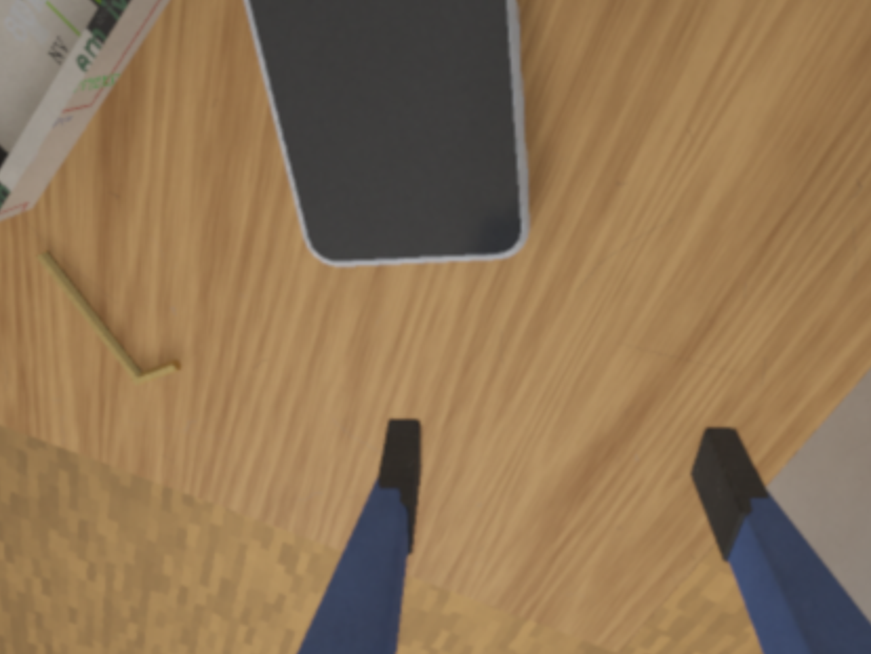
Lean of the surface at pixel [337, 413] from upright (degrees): 90 deg
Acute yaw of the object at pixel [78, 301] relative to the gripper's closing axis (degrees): 64 deg
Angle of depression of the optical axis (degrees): 61 deg
